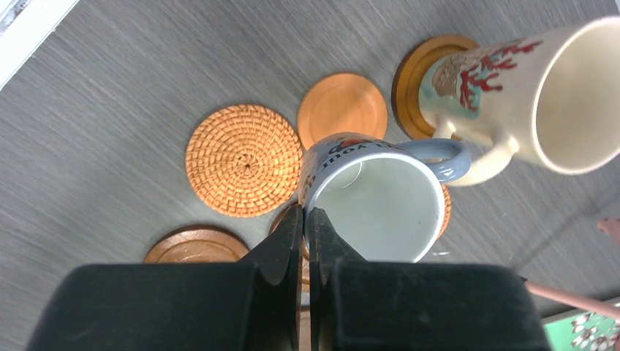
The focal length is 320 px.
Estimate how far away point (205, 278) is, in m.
0.033
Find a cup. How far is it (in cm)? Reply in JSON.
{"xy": [520, 94], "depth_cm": 18.9}
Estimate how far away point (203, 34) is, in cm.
25.8
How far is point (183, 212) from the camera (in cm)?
29.5
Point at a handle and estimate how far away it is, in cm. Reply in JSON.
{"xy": [450, 168], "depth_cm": 15.5}
